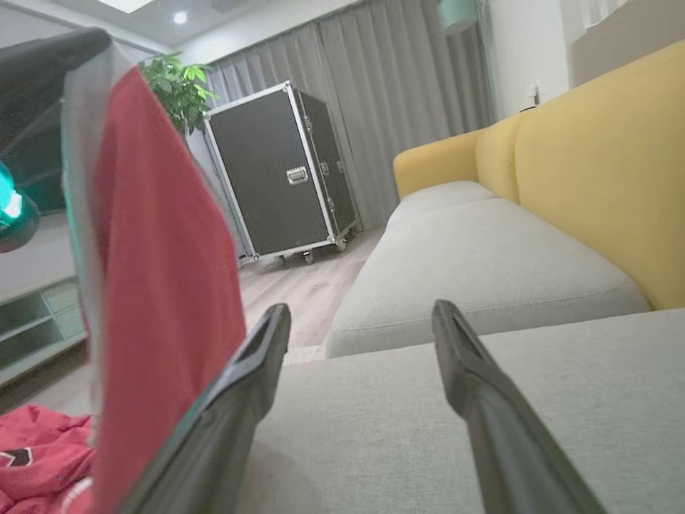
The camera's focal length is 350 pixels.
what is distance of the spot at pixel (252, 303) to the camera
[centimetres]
The distance between the lens and the spot at pixel (252, 303) is 221.6 centimetres.

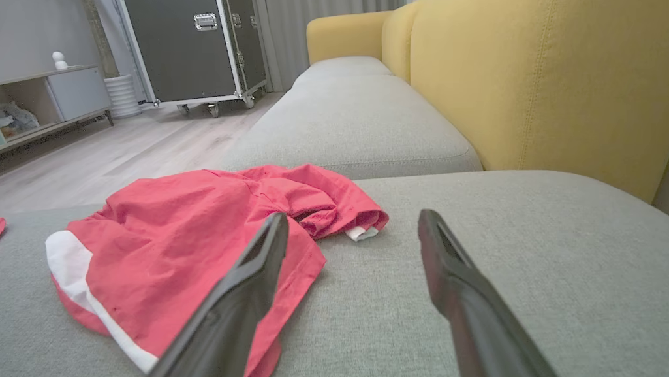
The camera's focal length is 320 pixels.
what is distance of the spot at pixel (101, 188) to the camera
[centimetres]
The distance between the lens and the spot at pixel (101, 188) is 154.2 centimetres.

